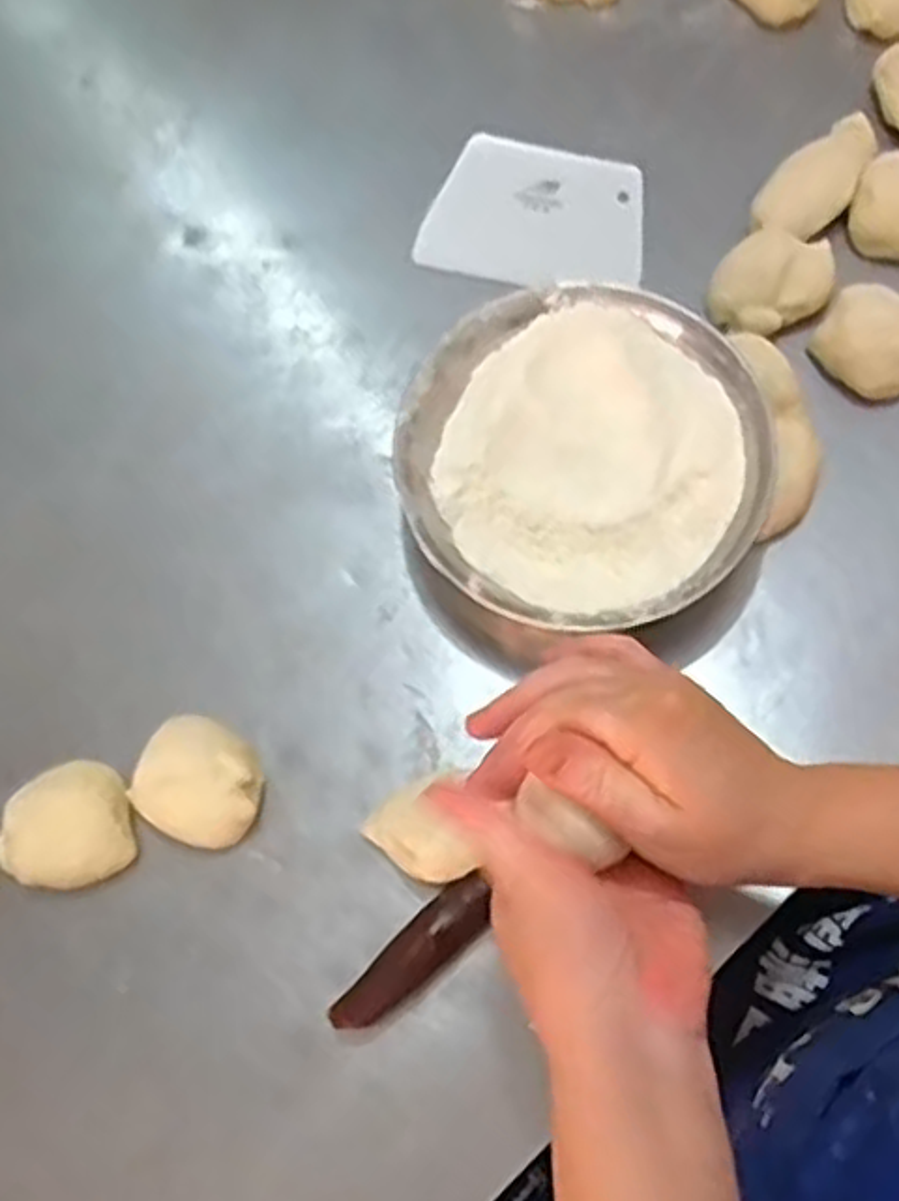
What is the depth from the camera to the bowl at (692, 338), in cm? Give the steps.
Edge pixels: (393, 474), (774, 474)
Real size parallel to the image plane ~ 20.6 cm
Size in pixels = 774 - 393 = 381 px
Focal length ~ 1100 px
Depth = focal length * real size / size in pixels = 1100 * 20.6 / 381 = 59.5 cm
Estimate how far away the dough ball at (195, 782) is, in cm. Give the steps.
Edge pixels: (197, 715), (197, 850)
Real size parallel to the image plane ~ 6.8 cm
Size in pixels = 850 - 715 = 135 px
Depth = focal length * real size / size in pixels = 1100 * 6.8 / 135 = 55.4 cm
